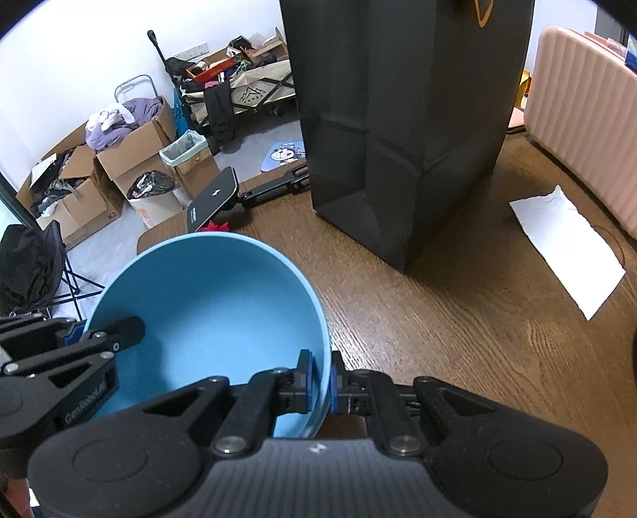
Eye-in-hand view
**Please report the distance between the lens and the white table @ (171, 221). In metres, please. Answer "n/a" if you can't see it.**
n/a

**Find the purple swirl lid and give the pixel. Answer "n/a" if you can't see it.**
n/a

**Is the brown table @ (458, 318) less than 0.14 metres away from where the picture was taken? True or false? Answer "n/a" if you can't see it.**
False

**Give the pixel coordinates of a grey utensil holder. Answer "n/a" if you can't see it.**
n/a

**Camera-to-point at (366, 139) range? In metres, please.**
0.213 metres.

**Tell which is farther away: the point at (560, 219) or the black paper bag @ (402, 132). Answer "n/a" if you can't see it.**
It's the point at (560, 219).

